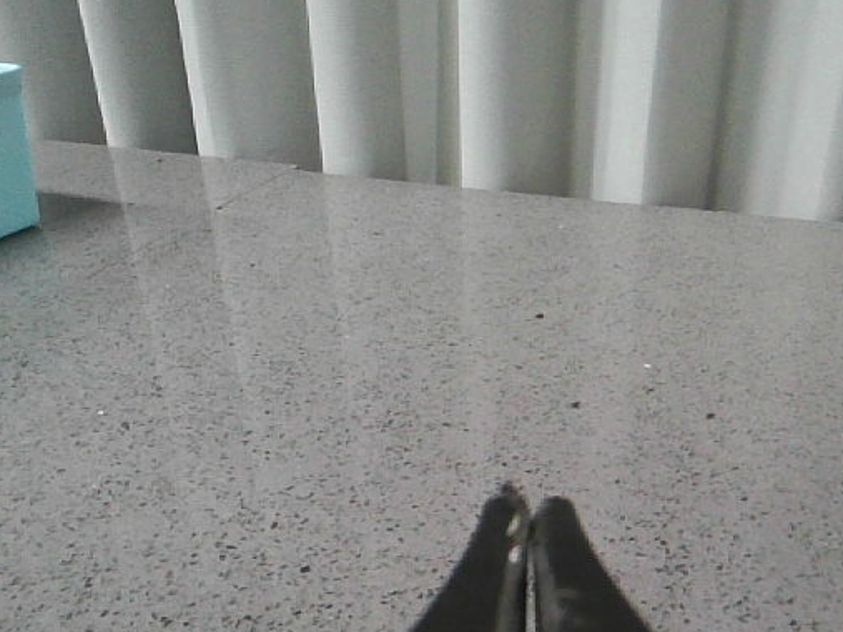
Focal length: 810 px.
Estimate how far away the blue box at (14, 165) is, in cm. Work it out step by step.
Real size ≈ 10.7 cm
Endpoints: (14, 64), (14, 233)
Apparent size = 233 - 64 = 169 px
Distance = focal length * real size / apparent size = 810 * 10.7 / 169 = 51.3 cm
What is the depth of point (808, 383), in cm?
38.9
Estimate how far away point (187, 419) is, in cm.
35.2
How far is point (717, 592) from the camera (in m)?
0.268
